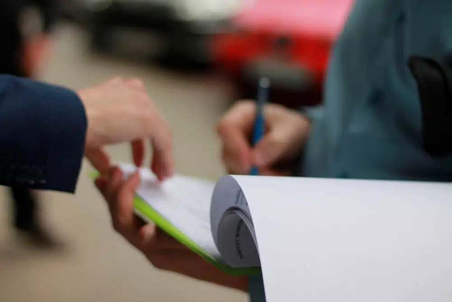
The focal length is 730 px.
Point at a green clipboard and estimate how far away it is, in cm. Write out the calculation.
Location: (182, 237)
Endpoints: (90, 175), (257, 274)
Span in the image = sqrt((257 - 90)^2 + (274 - 175)^2) = 194 px
Real span ≈ 19.6 cm
Depth = focal length * real span / span in the image = 730 * 19.6 / 194 = 73.8 cm
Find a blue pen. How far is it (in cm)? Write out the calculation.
Location: (259, 115)
Endpoints: (252, 174), (265, 77)
Span in the image = sqrt((265 - 252)^2 + (174 - 77)^2) = 98 px
Real span ≈ 13.4 cm
Depth = focal length * real span / span in the image = 730 * 13.4 / 98 = 99.8 cm
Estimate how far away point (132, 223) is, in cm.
82.0
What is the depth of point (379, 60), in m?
0.855
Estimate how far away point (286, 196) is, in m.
0.633
